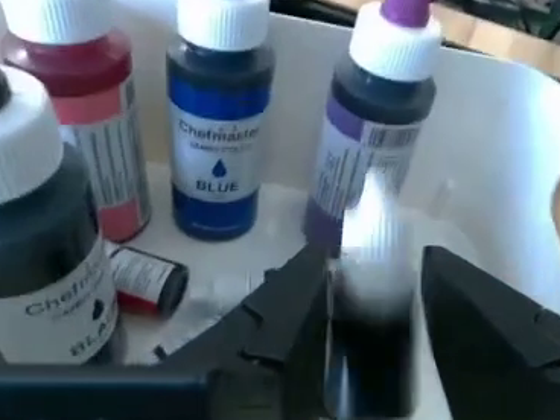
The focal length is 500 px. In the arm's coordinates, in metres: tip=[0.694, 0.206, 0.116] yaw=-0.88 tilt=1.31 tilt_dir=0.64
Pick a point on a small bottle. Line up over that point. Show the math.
Small bottle: at (219, 58)
Spot straight below the gripper: (385, 270)
Error right in the image ≈ -0.047 m
Error up in the image ≈ 0.057 m
Image right, in the arm's axes = (cos(yaw), sin(yaw)) = (cos(-0.88), sin(-0.88)) = (0.637, -0.771)
Image up, in the arm's axes = (-sin(yaw), cos(yaw)) = (0.771, 0.637)
Move = error right * image right + error up * image up = -0.047 * (0.637, -0.771) + 0.057 * (0.771, 0.637) = (0.014, 0.073) m
Target = tip + move = (0.694, 0.206) + (0.014, 0.073) = (0.708, 0.279) m
Length of the move = sqrt(0.014^2 + 0.073^2) = 0.074 m
Already lined up (within 0.02 m)? 0.074 >= 0.02, so no
